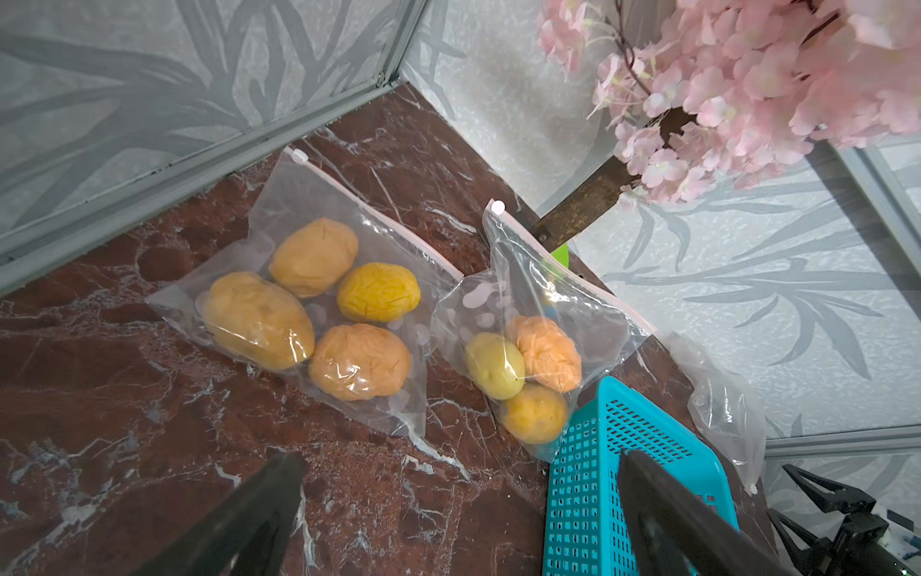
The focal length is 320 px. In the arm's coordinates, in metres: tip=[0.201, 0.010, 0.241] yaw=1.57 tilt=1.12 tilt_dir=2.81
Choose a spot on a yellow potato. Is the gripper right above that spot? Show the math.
Yellow potato: at (494, 358)
Where the gripper would land: (297, 487)
Error right in the image ~ 0.155 m
Error up in the image ~ 0.110 m
Image right, in the arm's axes = (cos(yaw), sin(yaw)) = (cos(1.57), sin(1.57)) = (0.001, 1.000)
Image up, in the arm's axes = (-sin(yaw), cos(yaw)) = (-1.000, 0.001)
Move = error right * image right + error up * image up = 0.155 * (0.001, 1.000) + 0.110 * (-1.000, 0.001) = (-0.110, 0.155) m
Target = tip + move = (0.201, 0.010) + (-0.110, 0.155) = (0.091, 0.165) m
Distance to move = sqrt((-0.110)**2 + 0.155**2) = 0.190 m
Lined up (within 0.02 m)? 0.190 >= 0.02, so no
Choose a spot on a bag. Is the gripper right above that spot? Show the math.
Bag: at (331, 284)
Where the gripper would land: (297, 487)
Error right in the image ~ -0.015 m, after correcting for the viewing angle (in raw pixels, the point is right of the landing spot)
Error up in the image ~ 0.155 m
Image right, in the arm's axes = (cos(yaw), sin(yaw)) = (cos(1.57), sin(1.57)) = (0.001, 1.000)
Image up, in the arm's axes = (-sin(yaw), cos(yaw)) = (-1.000, 0.001)
Move = error right * image right + error up * image up = -0.015 * (0.001, 1.000) + 0.155 * (-1.000, 0.001) = (-0.155, -0.015) m
Target = tip + move = (0.201, 0.010) + (-0.155, -0.015) = (0.046, -0.005) m
Distance to move = sqrt((-0.155)**2 + (-0.015)**2) = 0.156 m
Lined up (within 0.02 m)? 0.156 >= 0.02, so no
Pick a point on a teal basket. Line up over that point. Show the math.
Teal basket: at (586, 541)
Where the gripper would land: (297, 487)
Error right in the image ~ 0.253 m
Error up in the image ~ -0.041 m
Image right, in the arm's axes = (cos(yaw), sin(yaw)) = (cos(1.57), sin(1.57)) = (0.001, 1.000)
Image up, in the arm's axes = (-sin(yaw), cos(yaw)) = (-1.000, 0.001)
Move = error right * image right + error up * image up = 0.253 * (0.001, 1.000) + (-0.041) * (-1.000, 0.001) = (0.041, 0.253) m
Target = tip + move = (0.201, 0.010) + (0.041, 0.253) = (0.242, 0.263) m
Distance to move = sqrt(0.041**2 + 0.253**2) = 0.256 m
Lined up already (within 0.02 m)? 0.256 >= 0.02, so no
